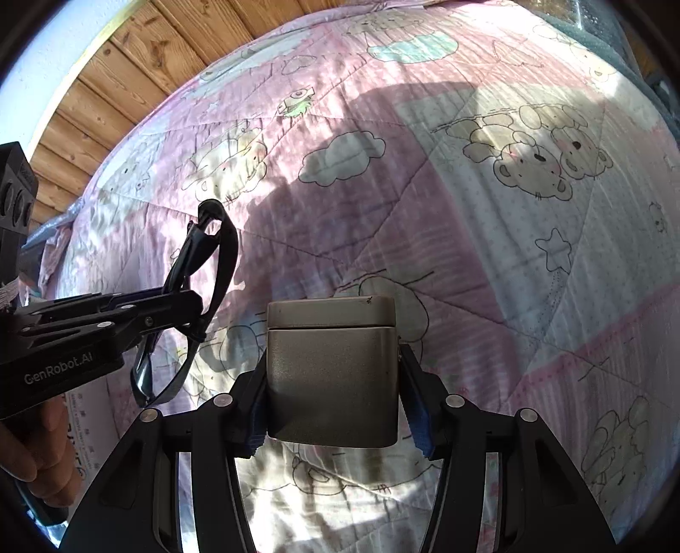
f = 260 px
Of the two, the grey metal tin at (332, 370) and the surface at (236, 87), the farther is the surface at (236, 87).
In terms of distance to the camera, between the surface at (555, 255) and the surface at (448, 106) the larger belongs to the surface at (448, 106).
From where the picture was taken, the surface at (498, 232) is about 134 millimetres away.
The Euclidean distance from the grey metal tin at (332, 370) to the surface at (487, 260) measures 108 millimetres.
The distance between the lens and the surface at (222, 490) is 42 millimetres.
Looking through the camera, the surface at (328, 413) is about 83 millimetres away.
